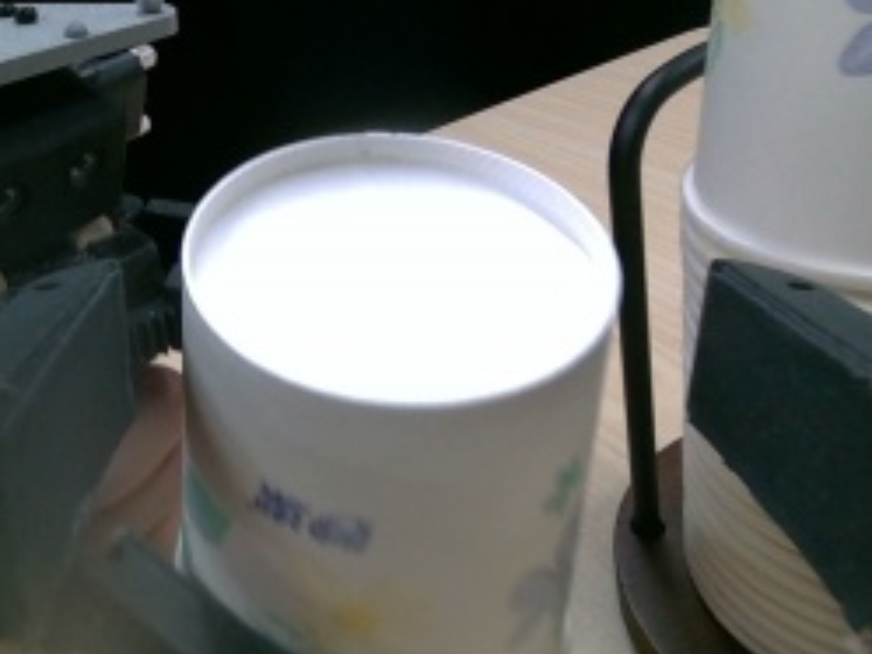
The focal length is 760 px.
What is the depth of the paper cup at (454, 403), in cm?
9.1
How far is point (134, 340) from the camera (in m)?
0.174
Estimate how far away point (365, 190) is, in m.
0.107
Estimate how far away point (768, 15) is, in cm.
11.4
